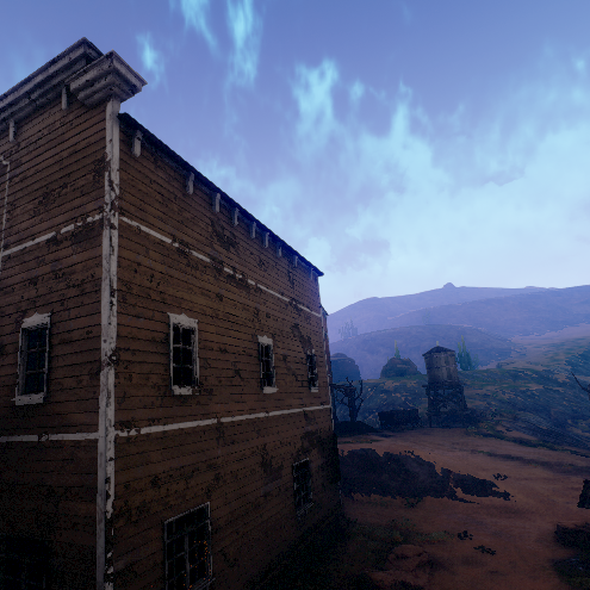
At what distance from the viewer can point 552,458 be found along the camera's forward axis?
24.3m

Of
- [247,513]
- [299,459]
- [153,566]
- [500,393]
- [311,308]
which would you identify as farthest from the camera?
[500,393]

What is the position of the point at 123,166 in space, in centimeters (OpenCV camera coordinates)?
(-344, -255, 752)

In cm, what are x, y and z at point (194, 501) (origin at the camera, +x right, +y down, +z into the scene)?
(-208, 429, 750)

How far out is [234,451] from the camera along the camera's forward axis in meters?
9.15

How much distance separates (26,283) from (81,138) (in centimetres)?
322

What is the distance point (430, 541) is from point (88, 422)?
13.3 metres

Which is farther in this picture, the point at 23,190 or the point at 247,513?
the point at 247,513

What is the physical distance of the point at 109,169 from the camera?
7192mm

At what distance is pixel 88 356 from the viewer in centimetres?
641

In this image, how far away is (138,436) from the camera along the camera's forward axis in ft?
21.3

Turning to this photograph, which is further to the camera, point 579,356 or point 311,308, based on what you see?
point 579,356

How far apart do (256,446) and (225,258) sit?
17.3ft

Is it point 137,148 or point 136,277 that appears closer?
point 136,277

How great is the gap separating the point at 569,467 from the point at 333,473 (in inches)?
614

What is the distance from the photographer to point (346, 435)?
2947 cm

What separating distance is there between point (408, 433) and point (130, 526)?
28.3 meters

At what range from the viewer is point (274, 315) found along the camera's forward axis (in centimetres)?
1292

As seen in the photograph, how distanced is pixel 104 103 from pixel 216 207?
355 centimetres

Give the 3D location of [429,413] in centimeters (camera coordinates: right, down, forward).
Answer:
(1126, 1006, 3269)

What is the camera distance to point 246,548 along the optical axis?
28.9 ft

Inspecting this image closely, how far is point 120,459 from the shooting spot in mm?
6049

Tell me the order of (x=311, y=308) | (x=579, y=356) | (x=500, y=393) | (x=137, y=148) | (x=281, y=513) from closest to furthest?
(x=137, y=148) < (x=281, y=513) < (x=311, y=308) < (x=500, y=393) < (x=579, y=356)
